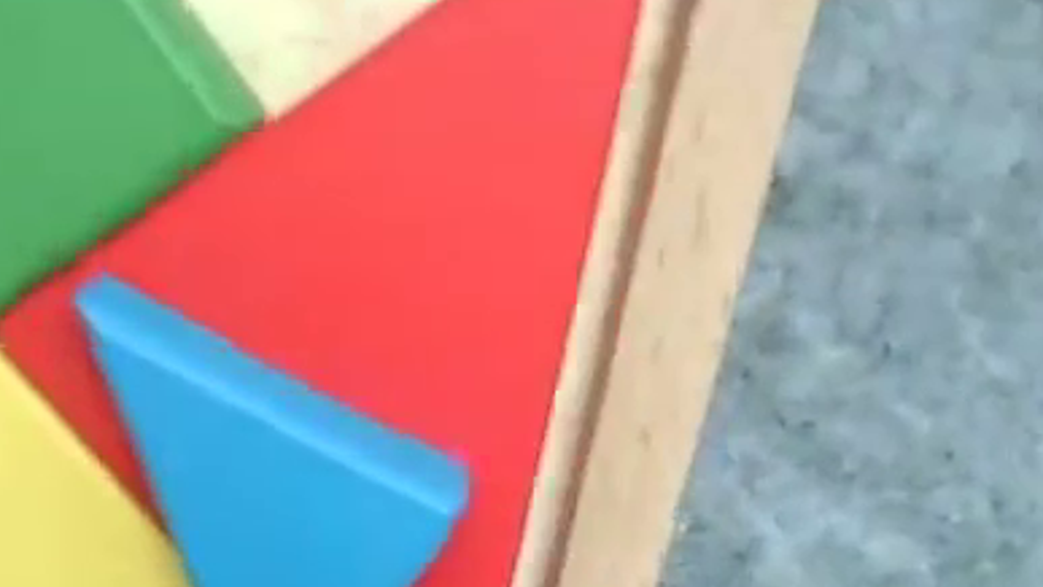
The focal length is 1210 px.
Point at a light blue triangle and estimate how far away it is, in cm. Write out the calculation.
Position in the image: (289, 518)
Edge pixels: (162, 520), (386, 426)
Size in the image = sqrt((386 - 162)^2 + (520 - 426)^2) = 243 px
True size ≈ 2.0 cm
Distance from the camera = focal length * true size / size in the image = 1210 * 2.0 / 243 = 10.0 cm
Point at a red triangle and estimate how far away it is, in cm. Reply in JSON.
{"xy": [440, 235], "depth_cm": 9.9}
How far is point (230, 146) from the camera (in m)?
0.10
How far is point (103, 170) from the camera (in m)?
0.10
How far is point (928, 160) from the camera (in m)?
0.10
